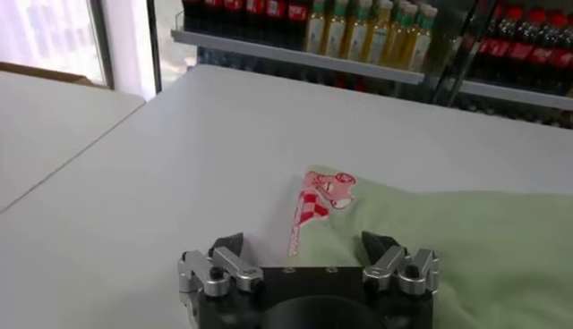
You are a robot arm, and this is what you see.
Which of the surface at (x=543, y=29) and the surface at (x=125, y=99) is at the greater distance from the camera?
[a] the surface at (x=543, y=29)
[b] the surface at (x=125, y=99)
[a]
Compare the surface at (x=358, y=19) with the surface at (x=92, y=155): which one is closer to the camera?
[a] the surface at (x=358, y=19)
[b] the surface at (x=92, y=155)
[b]
Depth-wise, how much farther is the surface at (x=47, y=43) than the surface at (x=552, y=33)?
[a] 16 inches
[b] 30 inches
[b]
Checking: how far is the surface at (x=552, y=33) from the surface at (x=125, y=99)?
[a] 50 inches
[b] 26 inches
[c] 13 inches
[d] 97 inches
[a]
distance camera the surface at (x=500, y=88)
[a] 19 inches
[b] 28 inches
[c] 40 inches
[d] 13 inches
[c]
